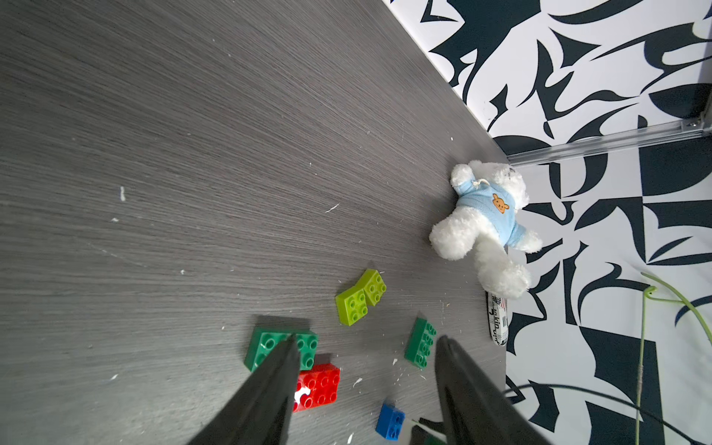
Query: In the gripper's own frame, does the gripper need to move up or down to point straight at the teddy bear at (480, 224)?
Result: Down
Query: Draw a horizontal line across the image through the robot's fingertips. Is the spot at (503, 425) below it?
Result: Yes
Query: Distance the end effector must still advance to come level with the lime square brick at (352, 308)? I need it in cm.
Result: 15.4 cm
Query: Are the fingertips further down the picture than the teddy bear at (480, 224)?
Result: Yes
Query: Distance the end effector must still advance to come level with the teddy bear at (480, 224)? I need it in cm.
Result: 34.4 cm
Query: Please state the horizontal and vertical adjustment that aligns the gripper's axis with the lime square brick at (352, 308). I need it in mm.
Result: 12 mm left, 138 mm down
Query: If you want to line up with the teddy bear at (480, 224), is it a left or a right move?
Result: Right
